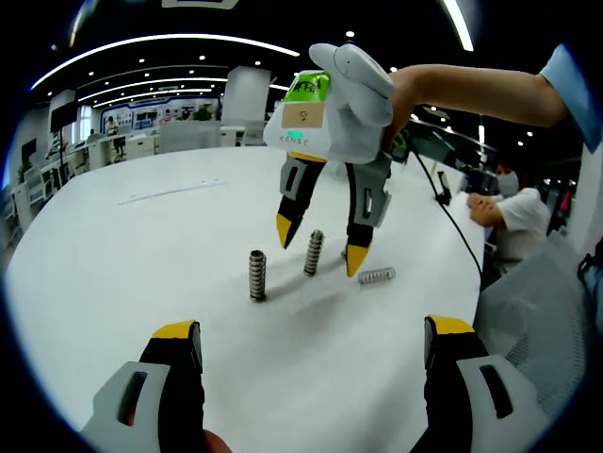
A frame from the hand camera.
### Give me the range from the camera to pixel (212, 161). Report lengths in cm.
65.9

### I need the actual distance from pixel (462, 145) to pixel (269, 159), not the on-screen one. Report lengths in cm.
590.9

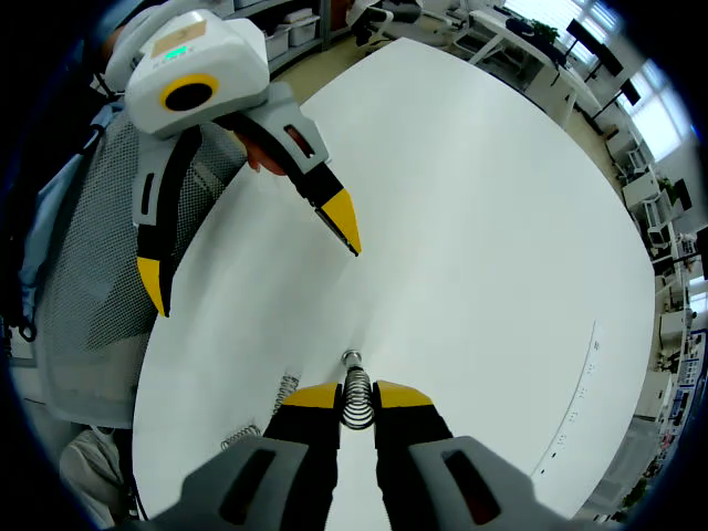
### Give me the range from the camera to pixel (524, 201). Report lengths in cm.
25.5

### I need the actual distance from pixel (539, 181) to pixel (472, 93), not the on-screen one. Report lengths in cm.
20.5

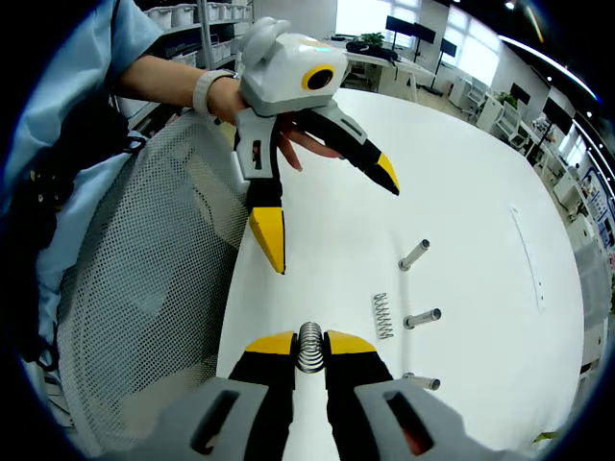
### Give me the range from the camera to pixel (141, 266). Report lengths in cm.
15.6

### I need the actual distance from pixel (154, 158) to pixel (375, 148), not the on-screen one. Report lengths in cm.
24.8

